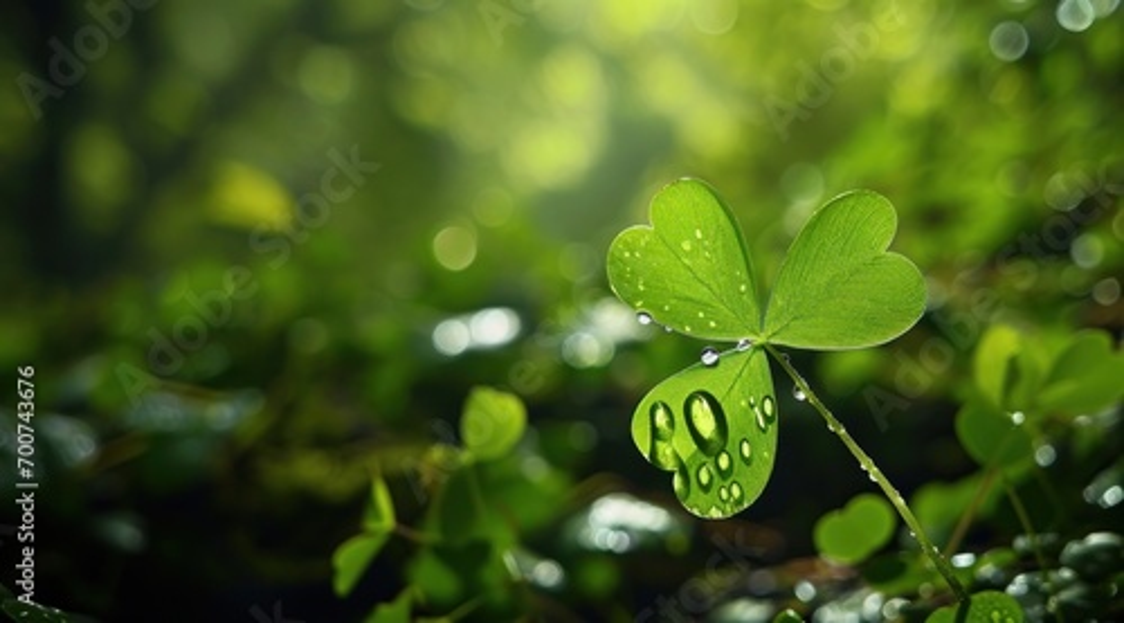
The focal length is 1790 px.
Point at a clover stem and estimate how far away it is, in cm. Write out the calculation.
Location: (875, 477)
Opposite edges: (769, 345), (967, 599)
Size in the image = sqrt((967 - 769)^2 + (599 - 345)^2) = 322 px
Physical size ≈ 2.6 cm
Depth = focal length * physical size / size in the image = 1790 * 2.6 / 322 = 14.5 cm
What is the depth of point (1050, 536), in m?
0.181
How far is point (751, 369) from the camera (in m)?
0.154
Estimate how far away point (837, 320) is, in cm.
15.2
